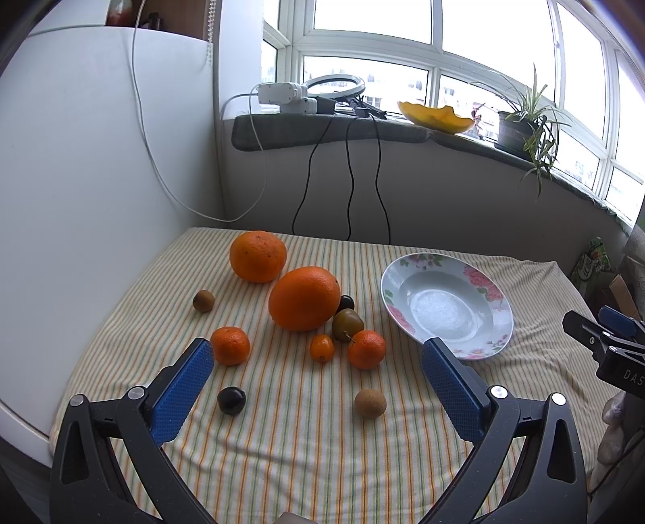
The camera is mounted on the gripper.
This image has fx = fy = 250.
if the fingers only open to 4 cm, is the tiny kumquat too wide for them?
no
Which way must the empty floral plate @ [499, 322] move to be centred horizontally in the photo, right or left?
left
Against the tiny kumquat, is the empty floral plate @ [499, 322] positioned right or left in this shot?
right
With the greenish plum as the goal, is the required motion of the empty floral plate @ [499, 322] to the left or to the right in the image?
left
